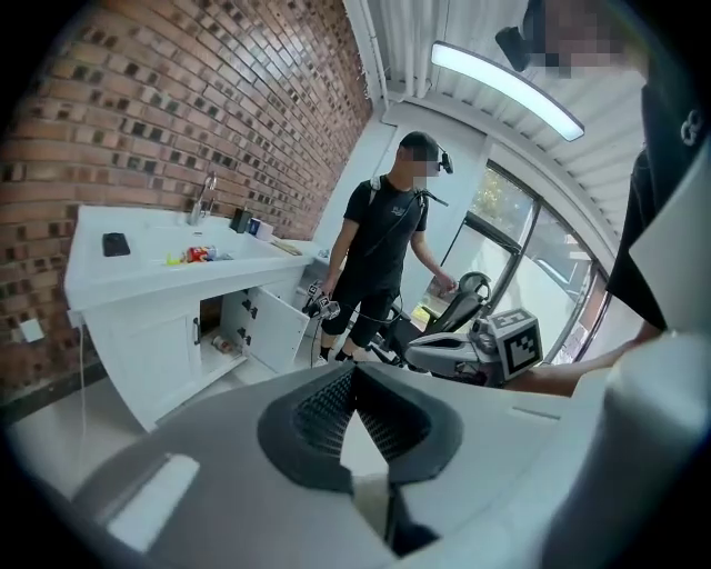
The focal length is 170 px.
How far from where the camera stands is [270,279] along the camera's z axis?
0.744m

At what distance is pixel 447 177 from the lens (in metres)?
1.431

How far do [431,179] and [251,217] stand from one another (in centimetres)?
167.9

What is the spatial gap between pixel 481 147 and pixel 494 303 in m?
1.868

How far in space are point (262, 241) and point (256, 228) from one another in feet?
0.329

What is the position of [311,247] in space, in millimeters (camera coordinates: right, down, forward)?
(-417, -353, 1560)

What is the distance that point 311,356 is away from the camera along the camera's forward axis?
128.9 centimetres

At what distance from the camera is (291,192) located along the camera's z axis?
1195 mm

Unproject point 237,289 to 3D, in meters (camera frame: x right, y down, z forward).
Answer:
(-0.451, 0.021, 0.567)

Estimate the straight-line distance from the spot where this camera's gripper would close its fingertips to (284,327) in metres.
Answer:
0.673

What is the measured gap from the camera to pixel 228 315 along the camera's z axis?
0.788 metres

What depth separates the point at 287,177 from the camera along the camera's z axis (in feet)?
3.461

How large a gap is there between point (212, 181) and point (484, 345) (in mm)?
952

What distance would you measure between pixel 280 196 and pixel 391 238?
2.908 ft

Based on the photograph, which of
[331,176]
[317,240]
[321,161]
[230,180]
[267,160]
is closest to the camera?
[230,180]

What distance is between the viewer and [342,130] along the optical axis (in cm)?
126.0

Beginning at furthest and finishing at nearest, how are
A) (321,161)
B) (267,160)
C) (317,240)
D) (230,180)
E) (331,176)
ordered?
(317,240), (331,176), (321,161), (267,160), (230,180)

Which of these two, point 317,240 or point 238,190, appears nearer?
point 238,190

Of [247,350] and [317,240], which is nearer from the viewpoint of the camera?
[247,350]

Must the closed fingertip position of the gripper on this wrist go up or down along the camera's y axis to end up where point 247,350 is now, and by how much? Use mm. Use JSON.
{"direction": "down", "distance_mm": 307}

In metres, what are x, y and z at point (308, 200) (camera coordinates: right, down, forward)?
(-0.439, -0.783, 1.450)

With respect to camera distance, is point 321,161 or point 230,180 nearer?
point 230,180

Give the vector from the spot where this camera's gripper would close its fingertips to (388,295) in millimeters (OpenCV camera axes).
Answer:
(206, 18, 959)

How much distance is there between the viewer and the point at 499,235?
164.6 centimetres

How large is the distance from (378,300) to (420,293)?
0.796 m

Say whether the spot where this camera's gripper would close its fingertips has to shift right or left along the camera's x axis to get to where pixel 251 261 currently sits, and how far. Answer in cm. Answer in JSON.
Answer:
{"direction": "left", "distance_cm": 37.3}

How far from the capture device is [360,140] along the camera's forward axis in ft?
5.152
